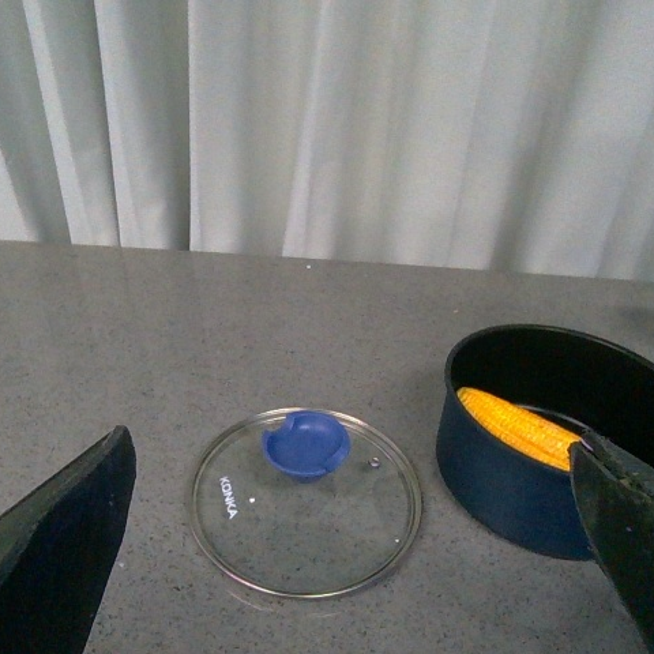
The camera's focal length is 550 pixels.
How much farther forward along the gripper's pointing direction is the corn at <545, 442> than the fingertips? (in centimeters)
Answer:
20.5 centimeters
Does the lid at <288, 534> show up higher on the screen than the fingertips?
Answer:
no
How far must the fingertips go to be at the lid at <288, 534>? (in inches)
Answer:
11.4 inches
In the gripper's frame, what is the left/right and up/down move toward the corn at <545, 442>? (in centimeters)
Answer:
16.1 centimeters right, 17.8 centimeters down
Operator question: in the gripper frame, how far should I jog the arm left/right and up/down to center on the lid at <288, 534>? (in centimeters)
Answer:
1.5 centimeters left, 23.3 centimeters down
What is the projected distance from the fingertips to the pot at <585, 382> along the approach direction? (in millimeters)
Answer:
287 millimeters
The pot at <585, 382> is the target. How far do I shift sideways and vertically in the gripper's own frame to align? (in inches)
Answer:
9.0 inches right, 7.3 inches down
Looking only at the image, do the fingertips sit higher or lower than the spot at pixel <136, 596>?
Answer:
higher
